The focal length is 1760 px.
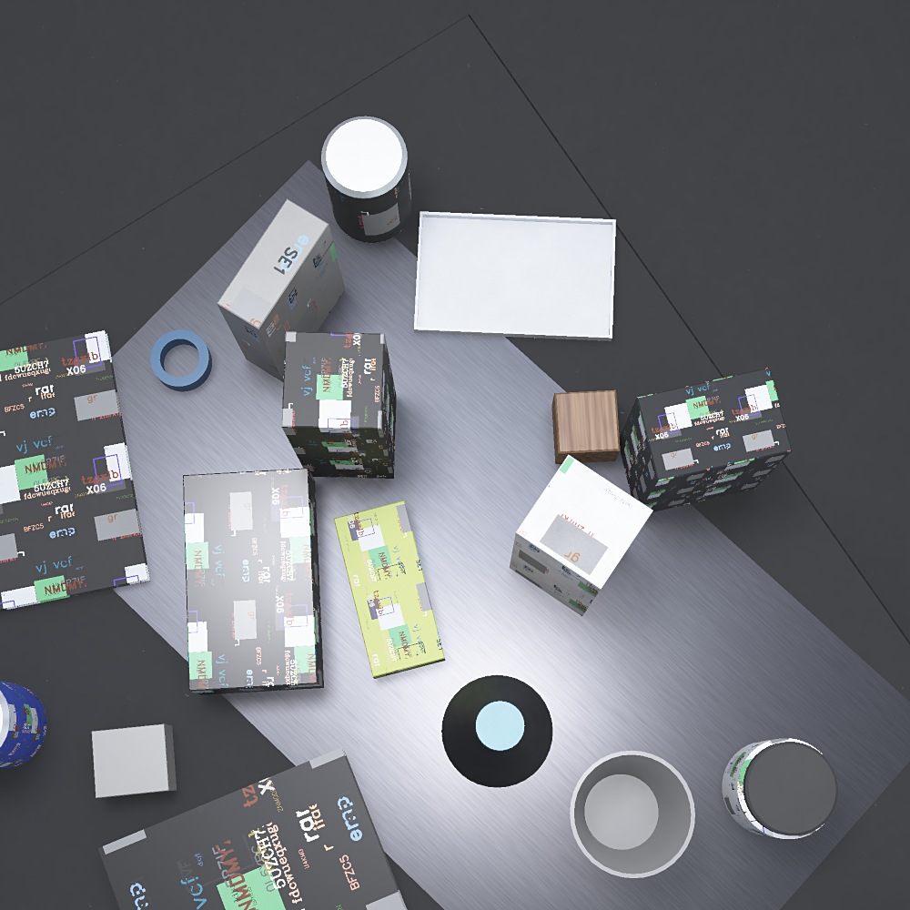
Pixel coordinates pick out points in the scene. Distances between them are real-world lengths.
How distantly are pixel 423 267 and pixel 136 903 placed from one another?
55.1cm

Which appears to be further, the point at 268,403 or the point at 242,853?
the point at 268,403

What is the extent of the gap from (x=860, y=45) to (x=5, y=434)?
122.1 centimetres

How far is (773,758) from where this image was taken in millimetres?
1272

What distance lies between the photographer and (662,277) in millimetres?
2090

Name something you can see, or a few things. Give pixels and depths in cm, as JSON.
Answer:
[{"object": "jar", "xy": [780, 788], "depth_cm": 126.8}, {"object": "block", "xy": [134, 761], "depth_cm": 134.3}]

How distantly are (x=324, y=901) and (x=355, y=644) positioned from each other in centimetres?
19.9

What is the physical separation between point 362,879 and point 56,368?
476 millimetres

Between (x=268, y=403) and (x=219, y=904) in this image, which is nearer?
(x=219, y=904)

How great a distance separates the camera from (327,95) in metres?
2.135

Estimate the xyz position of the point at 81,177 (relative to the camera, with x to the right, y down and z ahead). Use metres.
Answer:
(-0.450, -0.334, 2.118)

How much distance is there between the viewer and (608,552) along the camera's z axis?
1.202 m

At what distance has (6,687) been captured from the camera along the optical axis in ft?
4.292

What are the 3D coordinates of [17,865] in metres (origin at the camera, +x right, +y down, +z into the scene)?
(-0.340, 0.319, 1.367)

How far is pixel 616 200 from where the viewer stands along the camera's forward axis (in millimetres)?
2107

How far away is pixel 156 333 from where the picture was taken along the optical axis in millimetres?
1443

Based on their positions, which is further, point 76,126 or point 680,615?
point 76,126

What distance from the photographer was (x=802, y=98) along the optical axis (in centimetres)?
212.9
